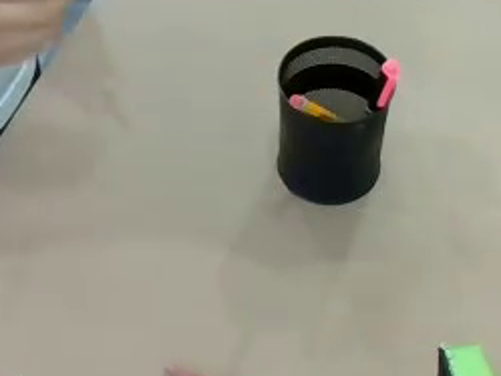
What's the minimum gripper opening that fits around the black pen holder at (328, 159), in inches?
About 3 in.

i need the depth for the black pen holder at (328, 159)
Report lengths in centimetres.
51 cm.

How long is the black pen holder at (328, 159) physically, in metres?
It's about 0.12 m long.

